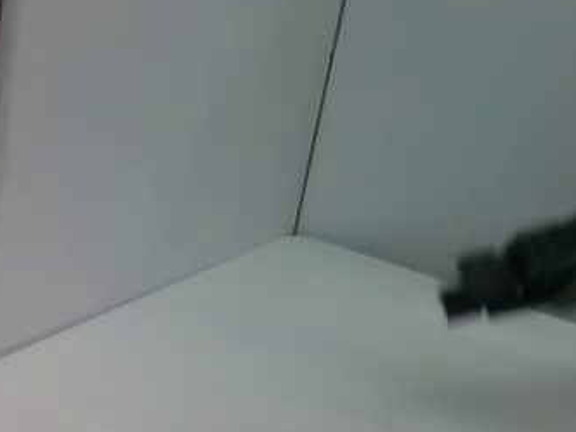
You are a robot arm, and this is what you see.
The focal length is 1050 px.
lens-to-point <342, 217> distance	95.5cm.
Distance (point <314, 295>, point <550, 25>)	29.0cm.
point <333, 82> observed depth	92.4cm.
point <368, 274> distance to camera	87.5cm.
